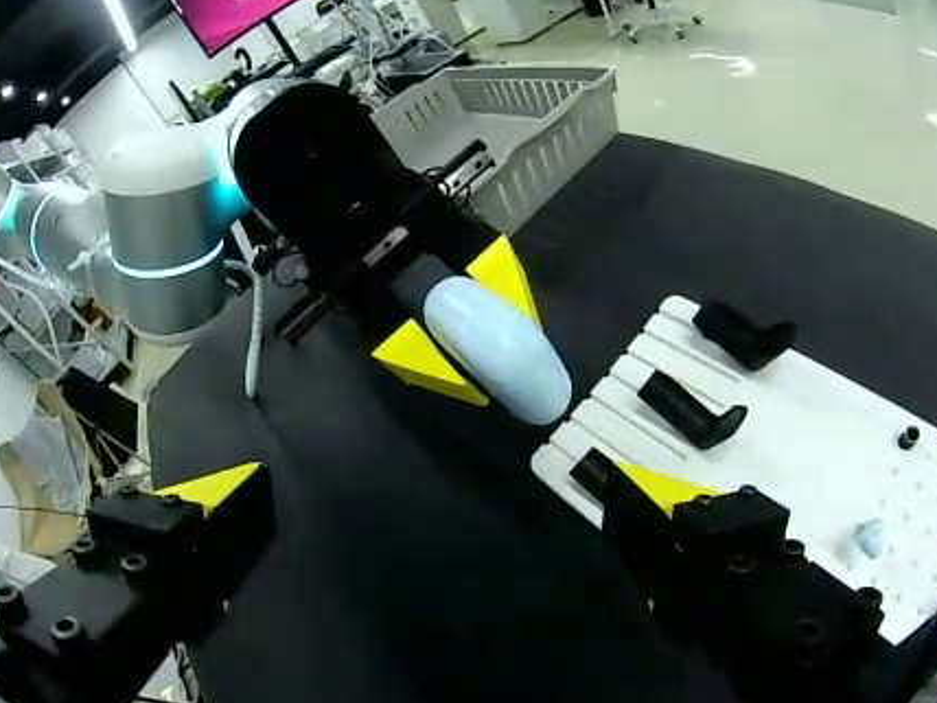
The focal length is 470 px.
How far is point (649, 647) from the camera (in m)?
0.17
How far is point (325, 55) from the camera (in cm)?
150.2
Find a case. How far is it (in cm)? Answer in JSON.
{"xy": [502, 344], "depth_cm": 13.2}
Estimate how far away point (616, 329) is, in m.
0.31
